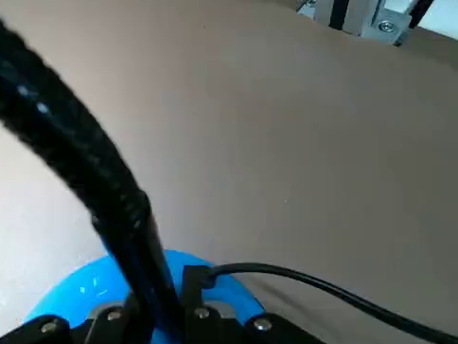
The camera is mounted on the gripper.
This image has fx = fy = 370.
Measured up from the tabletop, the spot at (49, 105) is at six inches.
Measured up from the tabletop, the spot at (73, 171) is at six inches.
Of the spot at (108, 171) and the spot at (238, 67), the spot at (238, 67) is lower.
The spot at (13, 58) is seven inches above the tabletop.
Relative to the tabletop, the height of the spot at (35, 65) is six inches.
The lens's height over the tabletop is eight inches.
